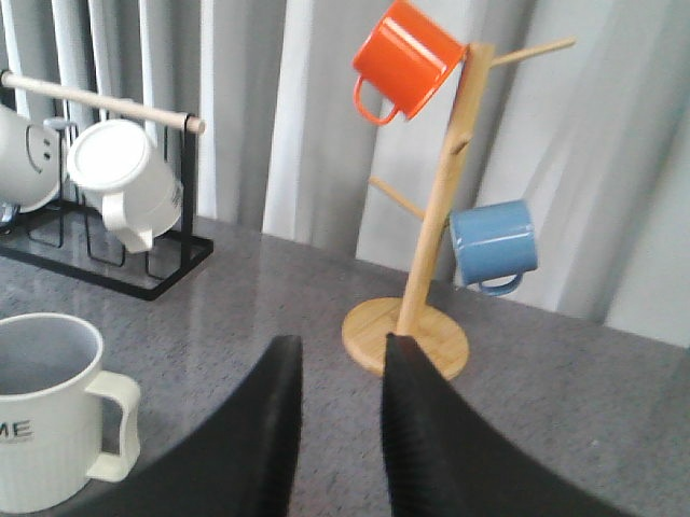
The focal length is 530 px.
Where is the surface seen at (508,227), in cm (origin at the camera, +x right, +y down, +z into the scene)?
(14.7, -1.6, 47.0)

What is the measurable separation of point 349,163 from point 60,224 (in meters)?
0.360

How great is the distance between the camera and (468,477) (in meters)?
0.064

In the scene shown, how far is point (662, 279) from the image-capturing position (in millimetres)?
595

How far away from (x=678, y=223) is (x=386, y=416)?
0.575 m

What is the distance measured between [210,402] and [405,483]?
377 millimetres

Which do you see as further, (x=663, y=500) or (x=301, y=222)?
(x=301, y=222)

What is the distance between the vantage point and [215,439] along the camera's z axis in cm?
7.3

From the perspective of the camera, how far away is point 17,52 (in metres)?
0.698

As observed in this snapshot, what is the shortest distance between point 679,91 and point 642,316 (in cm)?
25.1

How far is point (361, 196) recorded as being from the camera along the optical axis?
0.696 meters

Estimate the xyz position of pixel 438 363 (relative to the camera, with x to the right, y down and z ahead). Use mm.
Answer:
(93, 113, 511)

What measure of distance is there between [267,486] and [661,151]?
613mm

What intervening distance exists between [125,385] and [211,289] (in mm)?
264

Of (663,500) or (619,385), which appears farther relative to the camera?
(619,385)

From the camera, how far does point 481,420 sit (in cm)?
8.1

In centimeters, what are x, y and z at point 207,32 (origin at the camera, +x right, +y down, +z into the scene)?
(-16.3, -26.1, 65.3)

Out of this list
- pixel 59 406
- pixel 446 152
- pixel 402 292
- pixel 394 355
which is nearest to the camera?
pixel 394 355

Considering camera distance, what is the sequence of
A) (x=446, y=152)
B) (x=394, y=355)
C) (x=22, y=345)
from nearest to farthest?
(x=394, y=355)
(x=22, y=345)
(x=446, y=152)

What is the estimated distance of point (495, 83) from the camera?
0.590 m

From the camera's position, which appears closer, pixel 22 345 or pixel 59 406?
pixel 59 406

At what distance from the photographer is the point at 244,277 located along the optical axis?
62.2 cm

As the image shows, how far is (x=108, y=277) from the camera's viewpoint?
56.6 centimetres
